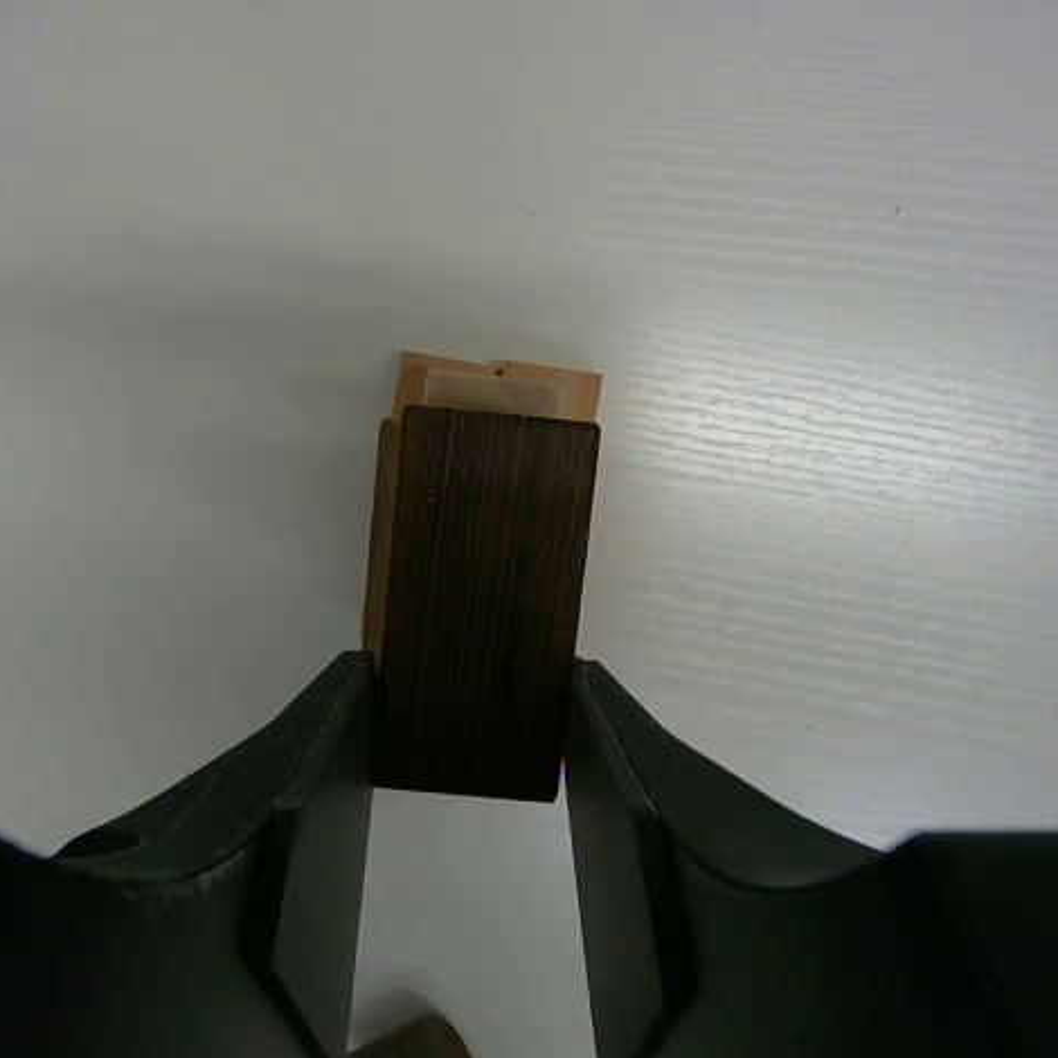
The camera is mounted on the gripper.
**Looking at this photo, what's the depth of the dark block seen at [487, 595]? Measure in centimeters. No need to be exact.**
13 centimeters.

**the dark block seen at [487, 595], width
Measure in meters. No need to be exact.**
0.03 meters.

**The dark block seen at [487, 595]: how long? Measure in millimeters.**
59 millimeters.

